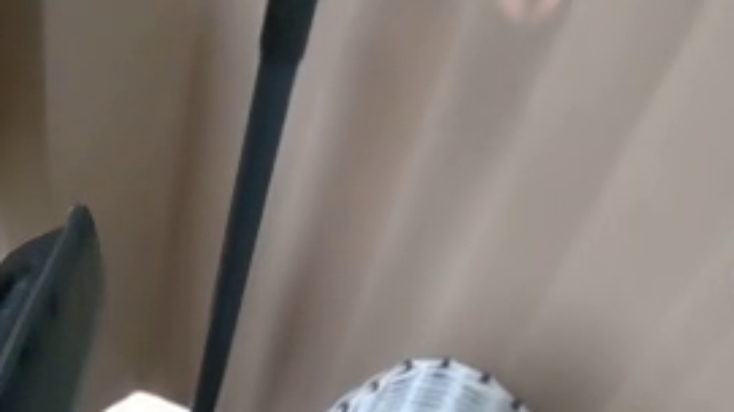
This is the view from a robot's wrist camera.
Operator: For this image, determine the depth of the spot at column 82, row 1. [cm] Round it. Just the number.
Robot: 67
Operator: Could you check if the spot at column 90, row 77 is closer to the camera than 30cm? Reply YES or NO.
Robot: NO.
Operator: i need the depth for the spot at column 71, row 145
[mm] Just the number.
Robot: 769
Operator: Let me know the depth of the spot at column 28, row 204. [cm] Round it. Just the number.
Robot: 83
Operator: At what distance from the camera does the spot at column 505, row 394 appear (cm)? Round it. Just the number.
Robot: 76
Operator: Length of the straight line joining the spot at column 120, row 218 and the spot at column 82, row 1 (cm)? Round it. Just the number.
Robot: 24
